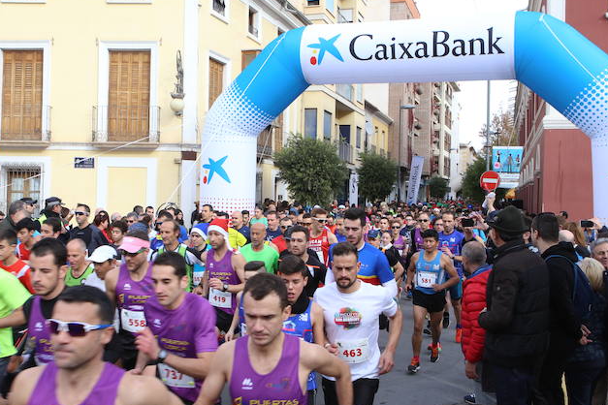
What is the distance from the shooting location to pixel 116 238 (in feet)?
29.3

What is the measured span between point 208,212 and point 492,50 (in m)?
6.02

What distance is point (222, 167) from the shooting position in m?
13.8

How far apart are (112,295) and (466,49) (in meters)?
9.04

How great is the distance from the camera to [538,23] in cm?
1149

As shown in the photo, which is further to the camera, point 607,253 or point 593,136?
point 593,136

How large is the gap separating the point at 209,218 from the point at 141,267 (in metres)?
6.16

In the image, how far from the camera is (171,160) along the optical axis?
62.8 feet

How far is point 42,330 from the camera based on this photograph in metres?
4.19

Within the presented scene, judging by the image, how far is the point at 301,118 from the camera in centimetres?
2832

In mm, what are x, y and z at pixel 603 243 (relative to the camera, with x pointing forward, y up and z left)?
(5764, -363, -2637)

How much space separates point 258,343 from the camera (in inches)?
128

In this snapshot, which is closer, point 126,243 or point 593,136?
point 126,243

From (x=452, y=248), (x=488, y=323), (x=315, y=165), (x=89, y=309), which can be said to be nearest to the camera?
(x=89, y=309)

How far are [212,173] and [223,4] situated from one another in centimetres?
930

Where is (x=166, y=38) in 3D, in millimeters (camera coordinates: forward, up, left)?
(19051, 5063, 4242)

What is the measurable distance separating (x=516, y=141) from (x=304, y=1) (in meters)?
30.9

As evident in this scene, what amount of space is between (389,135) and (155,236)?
4277cm

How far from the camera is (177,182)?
19.3 meters

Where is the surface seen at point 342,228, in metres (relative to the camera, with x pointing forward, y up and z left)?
(6.99, -0.28, -0.42)

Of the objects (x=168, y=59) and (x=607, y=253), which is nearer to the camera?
(x=607, y=253)

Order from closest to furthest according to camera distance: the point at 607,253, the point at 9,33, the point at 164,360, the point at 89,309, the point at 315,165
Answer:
the point at 89,309, the point at 164,360, the point at 607,253, the point at 9,33, the point at 315,165

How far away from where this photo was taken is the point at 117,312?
502 centimetres
